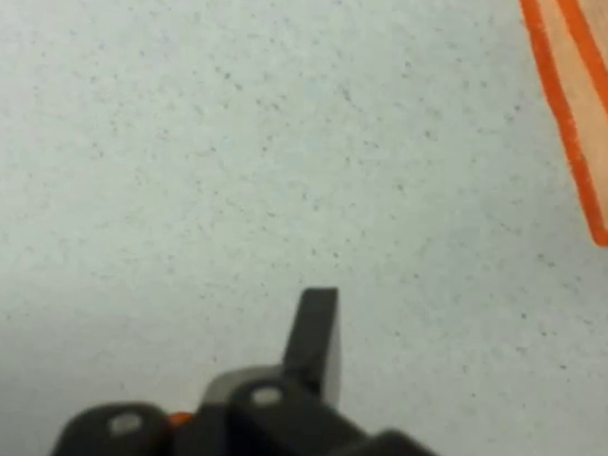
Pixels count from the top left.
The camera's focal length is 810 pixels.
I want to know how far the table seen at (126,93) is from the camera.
The table seen at (126,93) sits about 35.1 cm away.
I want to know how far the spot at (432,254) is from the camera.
Close to 32.9 cm.
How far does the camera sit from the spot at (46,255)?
Roughly 43.3 cm.
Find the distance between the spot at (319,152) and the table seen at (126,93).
Just about 8.9 cm.
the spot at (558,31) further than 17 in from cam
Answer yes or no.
No.
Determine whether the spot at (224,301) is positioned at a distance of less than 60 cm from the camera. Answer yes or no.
Yes.
